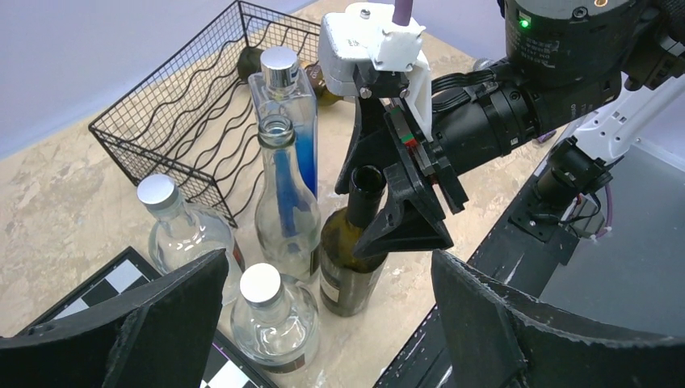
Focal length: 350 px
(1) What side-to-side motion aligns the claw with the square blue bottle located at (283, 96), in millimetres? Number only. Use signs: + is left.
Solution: 52
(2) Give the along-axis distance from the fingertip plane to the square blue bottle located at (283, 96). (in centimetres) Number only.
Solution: 21
